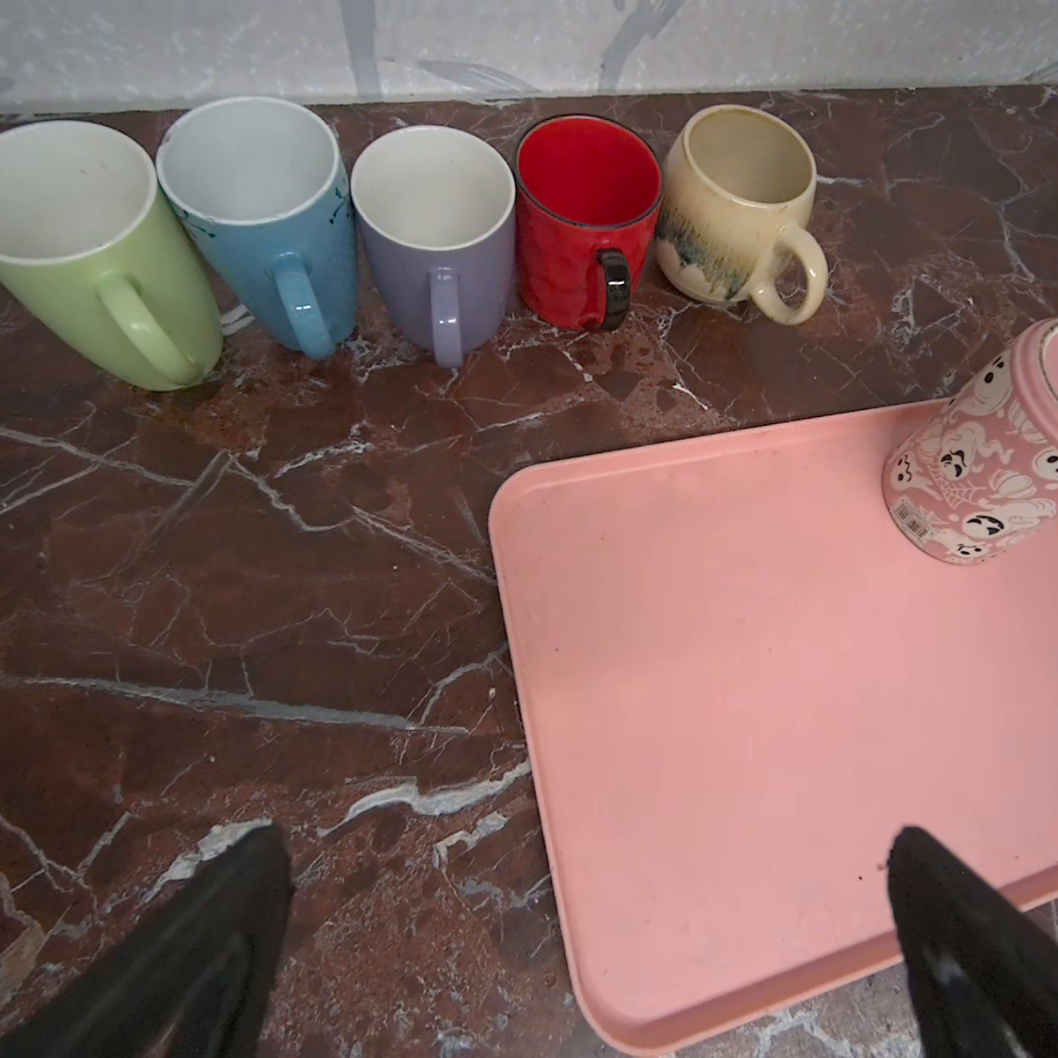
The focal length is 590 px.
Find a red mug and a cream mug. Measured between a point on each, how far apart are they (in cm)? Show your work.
Red mug: at (590, 178), depth ≈ 38.1 cm
Cream mug: at (742, 167), depth ≈ 40.1 cm
Difference across the image ≈ 10.4 cm
Depth difference = 40.1 − 38.1 = 2.0 cm
Total distance = √(difference across the image² + depth difference²) = √(10.4² + 2.0²) = 10.6 cm
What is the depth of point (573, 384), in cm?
38.9
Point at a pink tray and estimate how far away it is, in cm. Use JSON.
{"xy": [784, 689], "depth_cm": 32.7}
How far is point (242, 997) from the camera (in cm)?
8.3
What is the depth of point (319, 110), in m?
0.45
